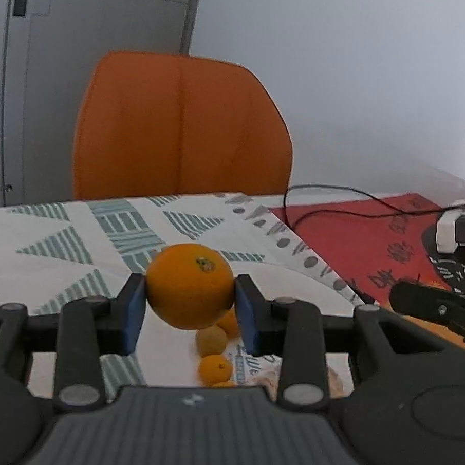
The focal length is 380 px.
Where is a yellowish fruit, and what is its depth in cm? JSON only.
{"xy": [210, 339], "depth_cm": 27.8}
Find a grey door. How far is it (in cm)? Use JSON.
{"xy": [104, 3], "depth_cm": 140.3}
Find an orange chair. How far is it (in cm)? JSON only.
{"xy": [180, 127], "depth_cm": 77.3}
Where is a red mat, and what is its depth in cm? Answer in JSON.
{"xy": [365, 235], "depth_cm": 53.7}
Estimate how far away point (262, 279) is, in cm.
34.7
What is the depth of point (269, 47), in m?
1.212
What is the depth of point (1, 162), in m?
1.512
